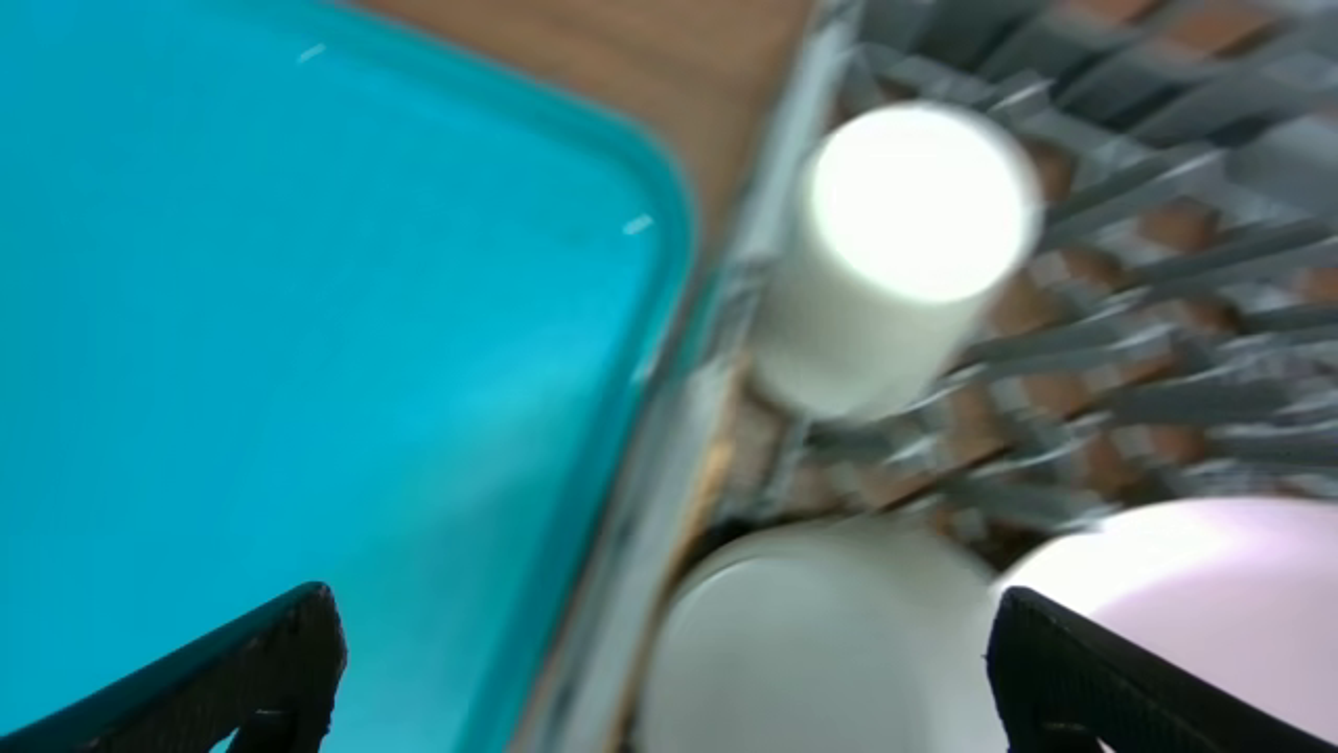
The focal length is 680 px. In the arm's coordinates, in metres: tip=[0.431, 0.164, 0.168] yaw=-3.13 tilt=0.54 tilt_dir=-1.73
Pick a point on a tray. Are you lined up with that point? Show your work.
Tray: pixel (345, 262)
Spot straight below the gripper: (633, 548)
Gap right in the image ≈ -0.108 m
Gap up in the image ≈ 0.094 m
Image right, in the arm's axes = (cos(yaw), sin(yaw)) = (cos(-3.13), sin(-3.13)) = (-1.000, -0.012)
Image up, in the arm's axes = (-sin(yaw), cos(yaw)) = (0.012, -1.000)
Move = gap right × image right + gap up × image up = -0.108 × (-1.000, -0.012) + 0.094 × (0.012, -1.000) = (0.109, -0.093) m
New position = tip + move = (0.431, 0.164) + (0.109, -0.093) = (0.540, 0.071) m
Distance to move = √(0.109² + (-0.093)²) = 0.143 m
Lined up (within 0.02 m)? 0.143 ≥ 0.02, so no
